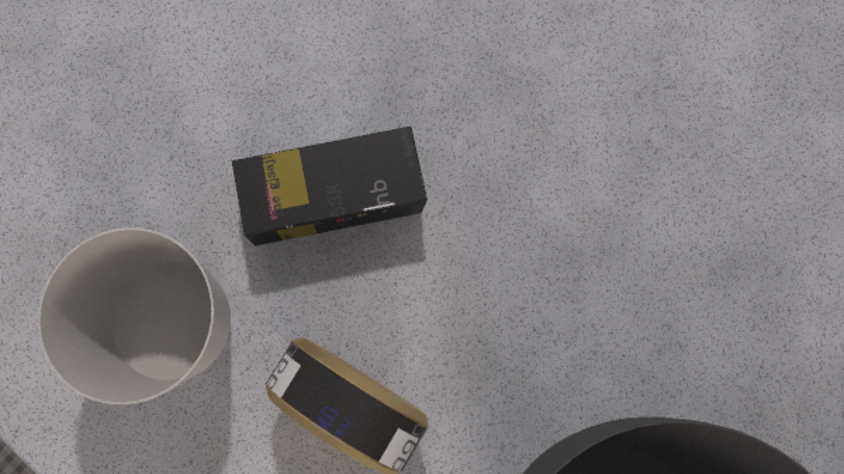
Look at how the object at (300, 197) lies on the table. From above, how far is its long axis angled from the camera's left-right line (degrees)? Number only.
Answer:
12
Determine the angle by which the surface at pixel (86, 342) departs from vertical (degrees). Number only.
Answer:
5
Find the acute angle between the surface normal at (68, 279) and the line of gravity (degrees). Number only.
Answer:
86
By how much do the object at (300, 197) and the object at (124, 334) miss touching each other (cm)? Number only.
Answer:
2.7
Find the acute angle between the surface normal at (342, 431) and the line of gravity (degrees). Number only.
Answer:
6
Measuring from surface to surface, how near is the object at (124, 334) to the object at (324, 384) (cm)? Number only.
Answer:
3.2
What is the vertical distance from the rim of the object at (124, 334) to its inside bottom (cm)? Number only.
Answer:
8.6
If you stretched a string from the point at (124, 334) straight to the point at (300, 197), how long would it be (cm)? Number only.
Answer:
13.6
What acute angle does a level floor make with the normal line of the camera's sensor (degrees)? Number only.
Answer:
81
